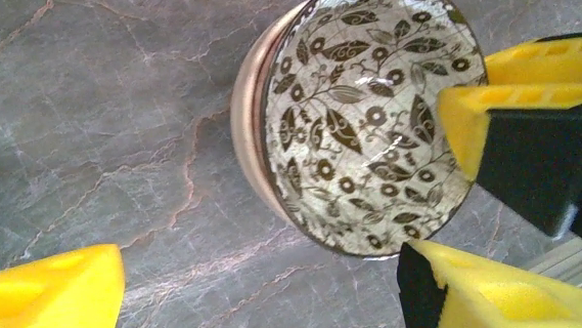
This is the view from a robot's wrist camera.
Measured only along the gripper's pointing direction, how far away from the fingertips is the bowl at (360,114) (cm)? 11.6 centimetres
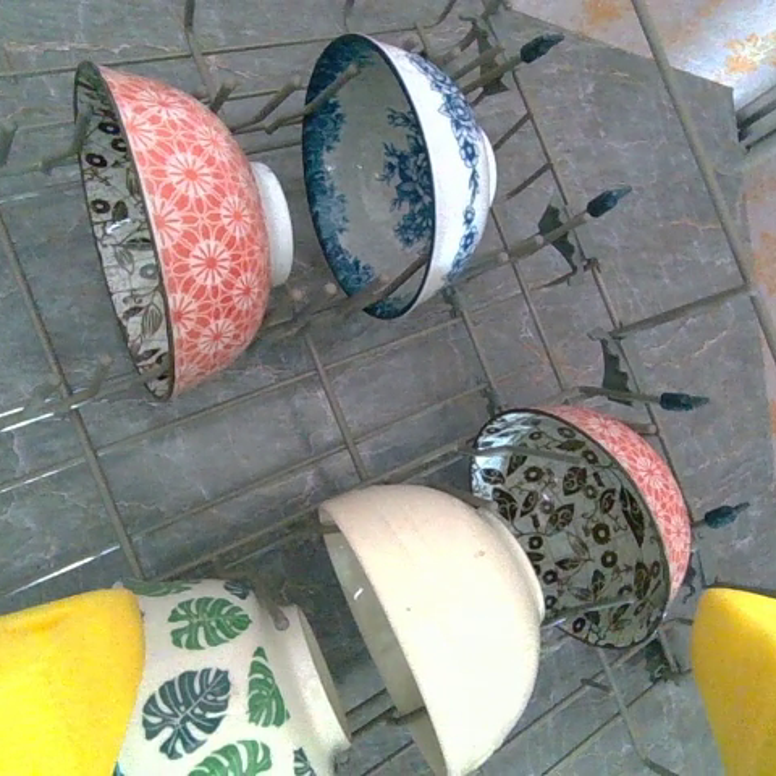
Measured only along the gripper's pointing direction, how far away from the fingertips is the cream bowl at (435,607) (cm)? 8.5 centimetres
